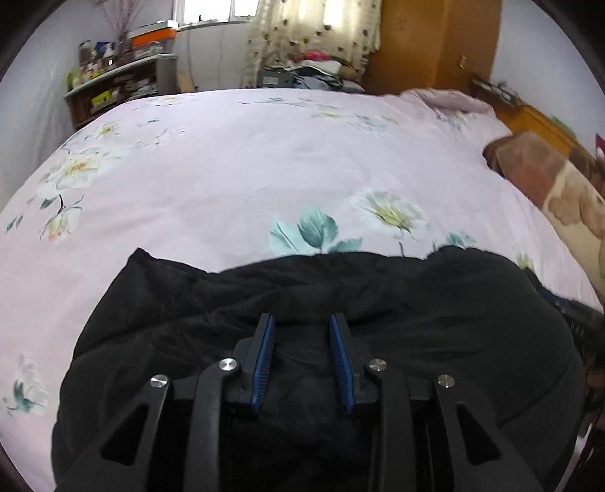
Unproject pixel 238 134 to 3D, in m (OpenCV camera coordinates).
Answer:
(-0.106, -0.223, 0.359)

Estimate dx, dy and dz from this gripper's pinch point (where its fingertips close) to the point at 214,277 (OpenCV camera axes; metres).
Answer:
(-0.057, -0.023, 0.021)

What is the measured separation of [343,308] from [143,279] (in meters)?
0.14

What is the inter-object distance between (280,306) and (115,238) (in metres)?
0.19

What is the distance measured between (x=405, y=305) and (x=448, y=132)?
84.5 centimetres

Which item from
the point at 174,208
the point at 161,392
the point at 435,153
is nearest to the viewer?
the point at 161,392

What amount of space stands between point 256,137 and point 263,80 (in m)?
1.18

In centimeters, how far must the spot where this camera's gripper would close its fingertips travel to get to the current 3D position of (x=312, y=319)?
1.0

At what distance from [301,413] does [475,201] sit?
45.0cm

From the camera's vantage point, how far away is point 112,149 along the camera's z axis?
0.29m

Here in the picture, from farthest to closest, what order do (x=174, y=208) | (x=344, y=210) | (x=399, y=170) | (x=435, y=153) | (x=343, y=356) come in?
(x=435, y=153) > (x=399, y=170) > (x=344, y=210) > (x=174, y=208) > (x=343, y=356)

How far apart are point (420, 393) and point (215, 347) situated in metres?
0.11

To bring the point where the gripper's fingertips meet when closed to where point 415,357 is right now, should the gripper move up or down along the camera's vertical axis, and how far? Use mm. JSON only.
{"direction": "down", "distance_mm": 24}

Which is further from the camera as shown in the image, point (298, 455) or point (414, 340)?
point (414, 340)

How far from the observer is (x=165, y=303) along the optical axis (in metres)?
0.13

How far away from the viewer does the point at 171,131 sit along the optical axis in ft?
1.16

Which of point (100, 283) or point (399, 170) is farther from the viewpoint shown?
point (399, 170)

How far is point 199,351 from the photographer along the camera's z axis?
0.12 m

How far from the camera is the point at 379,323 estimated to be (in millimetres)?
139

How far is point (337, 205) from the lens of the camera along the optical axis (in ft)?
0.87

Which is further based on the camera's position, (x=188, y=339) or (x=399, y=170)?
(x=399, y=170)

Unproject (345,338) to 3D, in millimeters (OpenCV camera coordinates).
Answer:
(22, 36, 101)

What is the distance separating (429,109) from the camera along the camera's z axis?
2.629 feet

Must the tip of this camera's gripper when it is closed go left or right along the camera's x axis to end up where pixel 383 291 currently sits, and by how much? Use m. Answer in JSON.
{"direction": "right", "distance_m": 0.058}

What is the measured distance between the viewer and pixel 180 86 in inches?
41.33

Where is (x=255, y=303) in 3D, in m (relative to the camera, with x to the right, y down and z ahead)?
(-0.026, 0.026, 0.139)

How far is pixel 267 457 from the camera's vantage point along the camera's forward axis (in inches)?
3.05
